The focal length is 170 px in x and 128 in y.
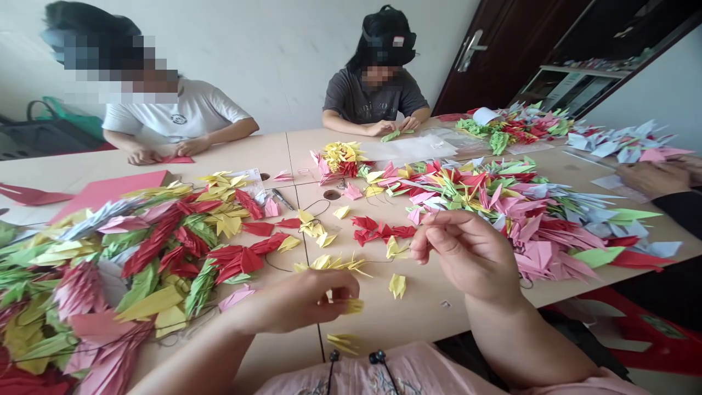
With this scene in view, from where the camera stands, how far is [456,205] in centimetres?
42.5

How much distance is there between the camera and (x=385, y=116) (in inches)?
38.67

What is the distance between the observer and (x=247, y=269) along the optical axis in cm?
32.5

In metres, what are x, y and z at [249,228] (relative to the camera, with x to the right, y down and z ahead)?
(-0.234, 0.098, 0.423)

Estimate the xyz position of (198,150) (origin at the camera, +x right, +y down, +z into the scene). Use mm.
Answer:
(-611, -263, 716)

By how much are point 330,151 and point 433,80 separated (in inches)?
84.29

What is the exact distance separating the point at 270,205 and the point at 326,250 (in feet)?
0.710

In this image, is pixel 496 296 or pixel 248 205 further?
pixel 248 205

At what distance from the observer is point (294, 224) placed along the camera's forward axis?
0.427 meters

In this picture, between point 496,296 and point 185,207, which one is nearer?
point 496,296

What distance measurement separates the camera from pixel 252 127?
82.2 centimetres

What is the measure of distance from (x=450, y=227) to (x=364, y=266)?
25.1cm

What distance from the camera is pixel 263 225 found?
1.387 feet

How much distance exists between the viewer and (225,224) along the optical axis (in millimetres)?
403

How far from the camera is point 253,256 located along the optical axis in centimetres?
34.1

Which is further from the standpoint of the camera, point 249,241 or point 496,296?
point 249,241

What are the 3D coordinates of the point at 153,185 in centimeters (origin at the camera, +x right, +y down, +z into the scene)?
(-61.7, -5.6, 55.3)

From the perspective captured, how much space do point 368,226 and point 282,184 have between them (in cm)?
32.8

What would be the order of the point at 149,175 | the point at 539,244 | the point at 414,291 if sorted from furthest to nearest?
the point at 149,175, the point at 539,244, the point at 414,291

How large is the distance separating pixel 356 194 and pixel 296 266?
0.915ft

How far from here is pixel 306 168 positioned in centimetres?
61.8

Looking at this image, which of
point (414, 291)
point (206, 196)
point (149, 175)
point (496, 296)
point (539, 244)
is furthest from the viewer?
point (149, 175)

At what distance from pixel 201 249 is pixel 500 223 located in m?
0.636
